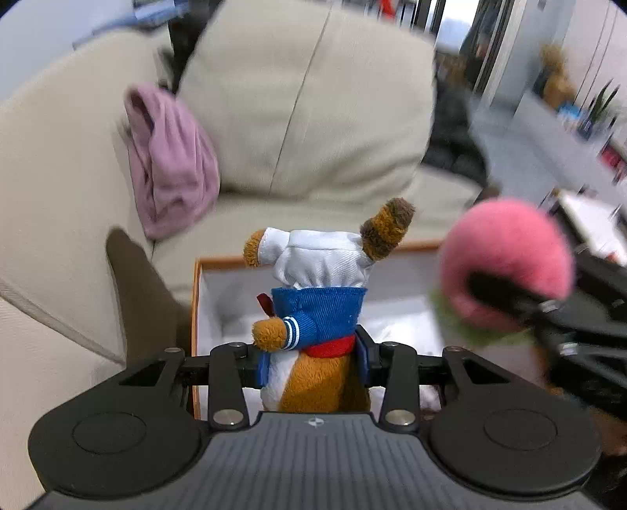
Straight-line distance, the plush fox @ (x=314, y=314) to the point at (x=453, y=463)? Round it. Spell it out. three inches
how much farther is the mauve cloth @ (x=173, y=165) compared to the pink pompom toy @ (x=510, y=259)
Round it. Spell it out. eight inches
nearer the camera? the point at (x=352, y=199) or the point at (x=461, y=35) the point at (x=352, y=199)
distance from the pink pompom toy @ (x=510, y=259) to the point at (x=461, y=35)? Round it. Spell it out. one hundred fifty-one inches
At what distance from the camera does the plush fox @ (x=314, y=314) appear? Round it. Spell it out. four inches
Which of these two is further from the camera: the point at (x=213, y=260), the point at (x=376, y=68)? the point at (x=376, y=68)
From where this photo was taken, how far away is the point at (x=436, y=228)? Round it. Spell it out. seventeen inches
Can you tell how far the point at (x=392, y=177) is from the camera? Round it. Spell it out. sixteen inches
